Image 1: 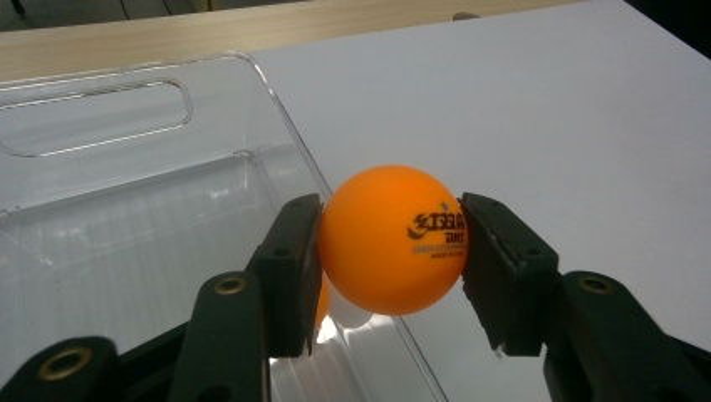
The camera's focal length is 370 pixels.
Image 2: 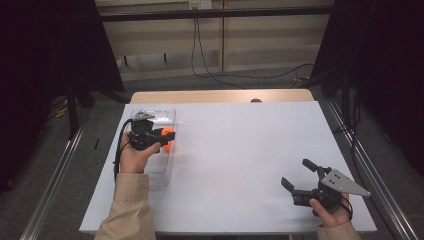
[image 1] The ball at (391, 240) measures 0.03 metres across.
